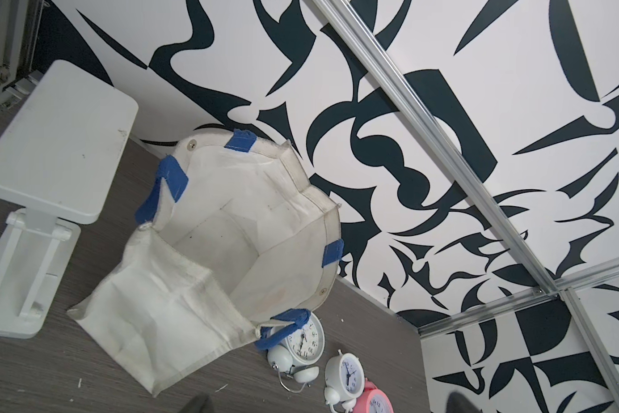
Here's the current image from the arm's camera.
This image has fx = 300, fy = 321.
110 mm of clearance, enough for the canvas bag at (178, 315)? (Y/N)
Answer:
N
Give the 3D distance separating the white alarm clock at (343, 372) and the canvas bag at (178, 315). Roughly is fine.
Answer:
431 mm
